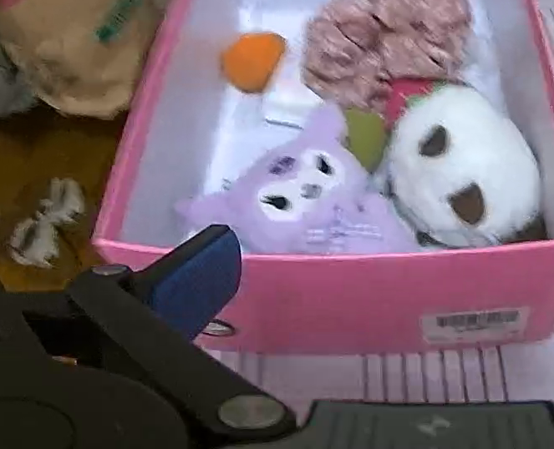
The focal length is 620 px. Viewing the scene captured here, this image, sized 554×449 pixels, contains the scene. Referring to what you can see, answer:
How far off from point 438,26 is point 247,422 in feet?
1.141

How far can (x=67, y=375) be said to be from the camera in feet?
0.243

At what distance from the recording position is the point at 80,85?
114.2 cm

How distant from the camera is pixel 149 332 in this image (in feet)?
0.293

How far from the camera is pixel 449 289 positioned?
25.3cm

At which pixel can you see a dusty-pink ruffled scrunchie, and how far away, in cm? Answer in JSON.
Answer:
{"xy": [389, 30], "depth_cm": 37.7}

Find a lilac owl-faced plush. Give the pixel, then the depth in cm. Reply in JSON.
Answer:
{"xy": [306, 197], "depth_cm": 32.6}

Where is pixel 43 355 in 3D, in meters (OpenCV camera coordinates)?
(-0.034, 0.020, 0.085)

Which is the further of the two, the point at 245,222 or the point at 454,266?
the point at 245,222

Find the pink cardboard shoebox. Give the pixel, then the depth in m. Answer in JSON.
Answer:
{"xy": [339, 305], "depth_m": 0.275}

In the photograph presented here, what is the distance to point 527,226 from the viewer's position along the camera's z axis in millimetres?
304

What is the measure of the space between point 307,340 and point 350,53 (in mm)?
182

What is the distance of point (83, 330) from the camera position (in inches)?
3.86

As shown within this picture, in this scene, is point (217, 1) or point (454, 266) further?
point (217, 1)

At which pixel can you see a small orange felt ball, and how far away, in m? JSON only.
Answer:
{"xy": [253, 59], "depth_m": 0.431}

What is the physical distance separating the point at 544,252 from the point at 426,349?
0.107 metres

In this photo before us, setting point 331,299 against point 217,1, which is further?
point 217,1

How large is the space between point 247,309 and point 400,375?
92 millimetres

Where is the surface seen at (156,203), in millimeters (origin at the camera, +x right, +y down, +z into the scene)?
(-63, -9, 324)

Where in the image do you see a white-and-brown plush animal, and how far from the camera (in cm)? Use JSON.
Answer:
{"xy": [465, 168], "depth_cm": 29.1}

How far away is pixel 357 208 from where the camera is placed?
0.329 metres

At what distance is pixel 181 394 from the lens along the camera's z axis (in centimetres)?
7.4
